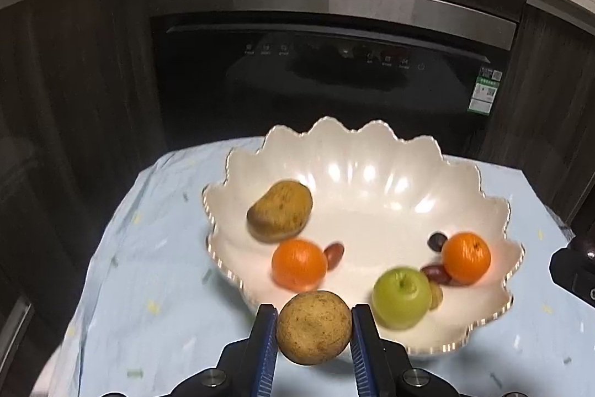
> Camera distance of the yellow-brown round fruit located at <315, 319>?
Estimated at 0.106 m.
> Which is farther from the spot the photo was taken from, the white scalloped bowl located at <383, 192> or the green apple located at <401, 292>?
The white scalloped bowl, I'd say.
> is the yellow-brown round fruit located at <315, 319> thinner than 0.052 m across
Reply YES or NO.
YES
